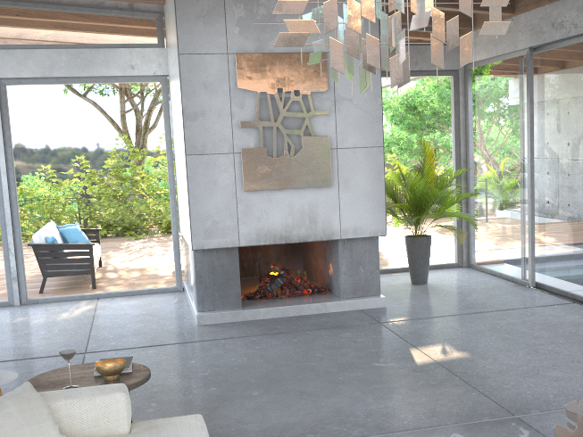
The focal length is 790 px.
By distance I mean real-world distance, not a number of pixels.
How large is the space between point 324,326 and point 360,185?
1.57 metres

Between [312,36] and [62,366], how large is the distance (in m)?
4.69

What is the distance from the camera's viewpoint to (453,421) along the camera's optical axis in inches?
191

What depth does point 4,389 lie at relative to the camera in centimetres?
619

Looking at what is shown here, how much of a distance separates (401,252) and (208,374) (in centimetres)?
497

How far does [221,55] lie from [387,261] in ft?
13.2

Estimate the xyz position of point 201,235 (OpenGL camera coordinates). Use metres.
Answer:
(-0.90, -0.18, -8.00)

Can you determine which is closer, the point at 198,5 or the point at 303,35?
the point at 303,35

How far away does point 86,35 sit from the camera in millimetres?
9705

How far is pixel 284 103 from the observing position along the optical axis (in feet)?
26.3

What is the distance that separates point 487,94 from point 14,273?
6190mm

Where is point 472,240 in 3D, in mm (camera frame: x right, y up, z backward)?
(2469, -296, -10643)

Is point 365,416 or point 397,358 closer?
point 365,416

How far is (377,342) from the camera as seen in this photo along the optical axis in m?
6.95

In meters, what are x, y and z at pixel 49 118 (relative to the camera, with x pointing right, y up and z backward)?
(-2.86, 1.18, -9.70)

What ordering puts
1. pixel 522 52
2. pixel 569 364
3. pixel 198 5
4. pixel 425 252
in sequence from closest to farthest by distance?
pixel 569 364 < pixel 198 5 < pixel 522 52 < pixel 425 252

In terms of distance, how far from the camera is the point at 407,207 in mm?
9537

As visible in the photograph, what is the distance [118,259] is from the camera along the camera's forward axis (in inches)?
393

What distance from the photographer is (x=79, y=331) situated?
26.6 feet

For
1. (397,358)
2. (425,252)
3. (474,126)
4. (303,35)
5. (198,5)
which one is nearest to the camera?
(303,35)

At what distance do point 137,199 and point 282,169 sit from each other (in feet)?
8.65

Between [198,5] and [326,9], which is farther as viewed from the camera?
[198,5]

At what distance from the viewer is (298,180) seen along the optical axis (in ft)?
26.6
